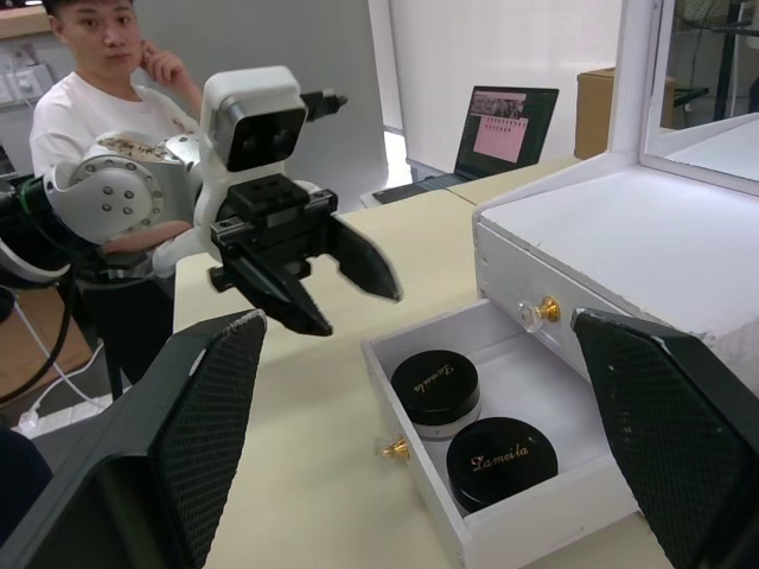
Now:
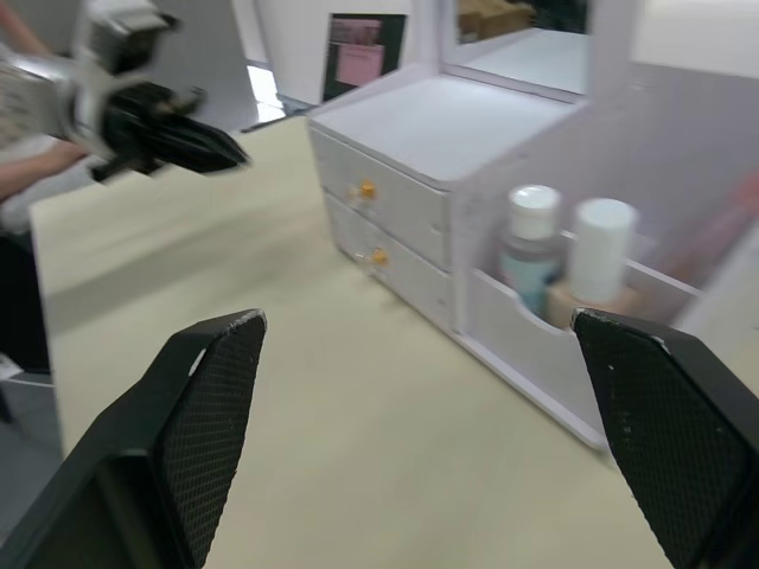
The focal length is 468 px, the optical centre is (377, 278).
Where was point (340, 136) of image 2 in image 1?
[519, 240]
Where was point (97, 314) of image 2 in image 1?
hidden
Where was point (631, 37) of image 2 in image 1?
out of view
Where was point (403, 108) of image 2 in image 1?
[597, 209]
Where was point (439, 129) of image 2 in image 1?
[657, 246]
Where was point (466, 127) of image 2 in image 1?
[697, 246]
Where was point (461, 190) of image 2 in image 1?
[715, 347]
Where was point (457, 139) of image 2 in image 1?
[689, 263]
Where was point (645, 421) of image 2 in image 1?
on the gripper
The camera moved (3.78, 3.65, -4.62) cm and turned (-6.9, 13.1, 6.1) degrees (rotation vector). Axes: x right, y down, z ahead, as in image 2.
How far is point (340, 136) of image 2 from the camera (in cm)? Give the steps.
In image 1: (519, 240)
Lens distortion: small
Corrected for the turn = (519, 240) rotated by (6.9, -13.1, -6.1) degrees = (402, 176)
Parallax in x = 402 - 340 = 62 px
Pixels from centre = 402 - 377 = 25 px
Depth = (focal length * move right - pixels from centre * move ahead) / parallax = (468 * 3.78 - 25 * (-4.62)) / 62 = (1769.04 - (-115.5)) / 62 = 1884.54 / 62 = 30.4 cm
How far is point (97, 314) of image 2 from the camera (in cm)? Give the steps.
In image 1: hidden, so can't triangulate
Estimated depth ≈ 38.3 cm
